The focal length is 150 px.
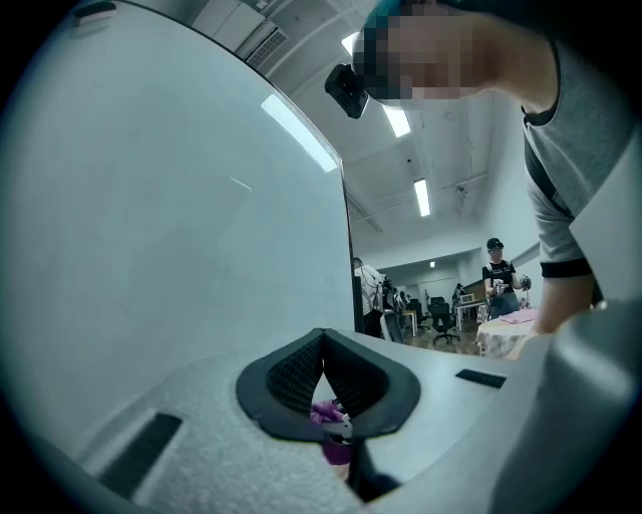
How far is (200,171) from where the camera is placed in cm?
15.4

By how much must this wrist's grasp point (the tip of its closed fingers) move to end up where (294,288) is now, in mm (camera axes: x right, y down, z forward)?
(-54, 7, 142)

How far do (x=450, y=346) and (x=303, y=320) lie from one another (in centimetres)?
360.8

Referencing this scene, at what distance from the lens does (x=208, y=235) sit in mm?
156

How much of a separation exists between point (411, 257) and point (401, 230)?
2.826ft

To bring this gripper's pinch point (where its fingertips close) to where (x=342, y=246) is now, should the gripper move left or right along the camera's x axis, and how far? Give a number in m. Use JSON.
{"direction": "right", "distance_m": 0.052}

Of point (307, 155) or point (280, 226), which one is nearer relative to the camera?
point (280, 226)

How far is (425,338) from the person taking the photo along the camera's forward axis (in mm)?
2859

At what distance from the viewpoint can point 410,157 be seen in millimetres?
2230

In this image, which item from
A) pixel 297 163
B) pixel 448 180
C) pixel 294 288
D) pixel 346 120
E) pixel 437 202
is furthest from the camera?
pixel 437 202

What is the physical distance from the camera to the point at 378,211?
3.867 m

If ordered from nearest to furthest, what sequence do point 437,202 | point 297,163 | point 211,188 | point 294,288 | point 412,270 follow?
point 211,188 → point 294,288 → point 297,163 → point 437,202 → point 412,270

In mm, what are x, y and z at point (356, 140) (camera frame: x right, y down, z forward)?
(566, -1834, 2080)

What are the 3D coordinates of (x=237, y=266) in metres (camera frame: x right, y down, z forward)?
(-0.108, 0.017, 0.180)

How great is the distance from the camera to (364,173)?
2739 millimetres

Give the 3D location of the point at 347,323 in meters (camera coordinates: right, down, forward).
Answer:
(0.066, 0.179, 0.360)

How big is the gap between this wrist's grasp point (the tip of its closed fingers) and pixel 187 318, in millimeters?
147

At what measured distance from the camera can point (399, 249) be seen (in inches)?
165.84

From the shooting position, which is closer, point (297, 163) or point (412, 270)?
point (297, 163)

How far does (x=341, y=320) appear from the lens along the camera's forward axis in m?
0.342

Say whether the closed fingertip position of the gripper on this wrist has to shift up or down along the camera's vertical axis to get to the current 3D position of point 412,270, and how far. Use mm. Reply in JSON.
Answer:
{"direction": "down", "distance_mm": 477}

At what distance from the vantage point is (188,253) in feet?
0.437

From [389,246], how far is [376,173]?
240.0cm

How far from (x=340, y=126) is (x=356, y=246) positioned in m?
3.671

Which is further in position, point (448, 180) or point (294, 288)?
point (448, 180)

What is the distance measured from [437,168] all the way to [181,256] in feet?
11.767

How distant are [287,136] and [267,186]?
202 mm
